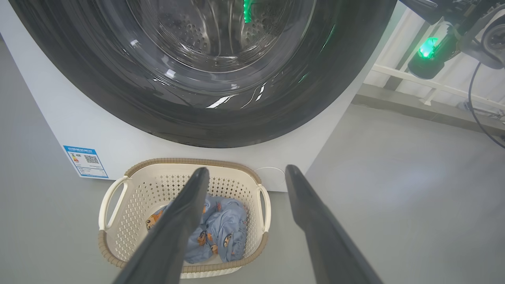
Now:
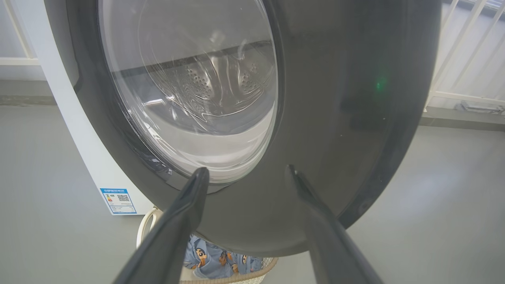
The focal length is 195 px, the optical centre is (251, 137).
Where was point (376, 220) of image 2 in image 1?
[367, 210]
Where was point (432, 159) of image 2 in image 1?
[428, 154]
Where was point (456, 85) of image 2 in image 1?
[465, 82]
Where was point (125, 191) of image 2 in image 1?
[94, 151]
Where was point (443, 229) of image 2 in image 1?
[431, 226]
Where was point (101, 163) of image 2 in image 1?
[62, 115]
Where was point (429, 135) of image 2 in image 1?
[428, 129]
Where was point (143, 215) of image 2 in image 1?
[113, 181]
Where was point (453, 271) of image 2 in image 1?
[436, 271]
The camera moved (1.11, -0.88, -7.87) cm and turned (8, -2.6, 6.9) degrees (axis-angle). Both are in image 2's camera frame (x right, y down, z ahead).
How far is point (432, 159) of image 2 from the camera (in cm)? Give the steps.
Match in image 1: (428, 154)
Lens distortion: too large to triangulate
Depth by eye ≈ 100.9 cm
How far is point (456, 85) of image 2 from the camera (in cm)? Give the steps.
Match in image 1: (465, 82)
Lens distortion: too large to triangulate
Depth by eye ≈ 129.4 cm
